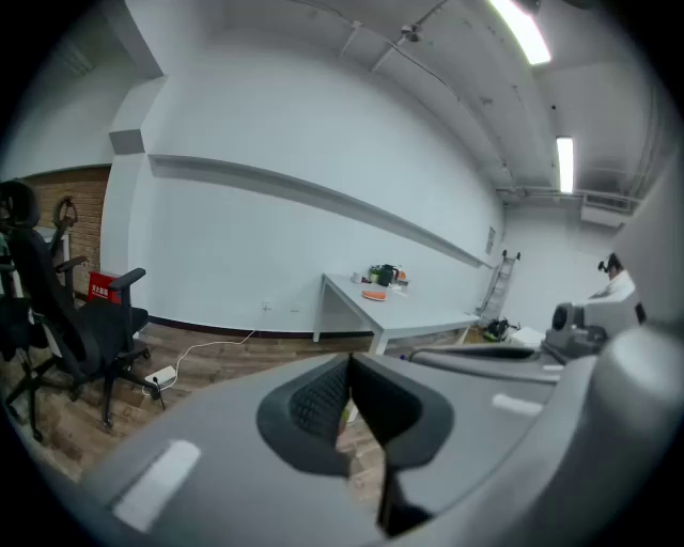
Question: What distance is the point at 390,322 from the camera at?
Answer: ~0.74 m

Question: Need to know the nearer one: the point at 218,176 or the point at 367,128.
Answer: the point at 218,176

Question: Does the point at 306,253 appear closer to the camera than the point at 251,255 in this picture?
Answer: no

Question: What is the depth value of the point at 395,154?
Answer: ~1.38 m

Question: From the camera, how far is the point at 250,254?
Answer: ~1.22 m

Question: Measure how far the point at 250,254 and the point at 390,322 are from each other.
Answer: ~1.18 m

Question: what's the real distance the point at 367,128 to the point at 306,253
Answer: ~1.32 m

